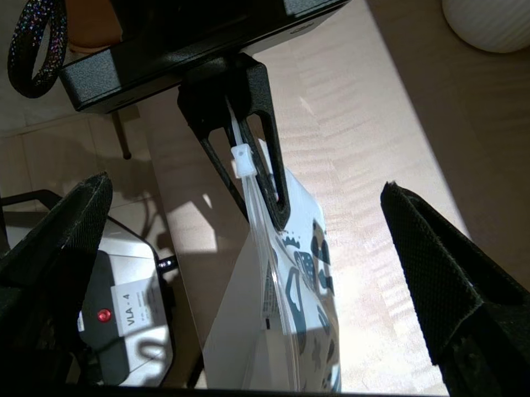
| width across the label at x=139, y=307 | 10.0 centimetres |
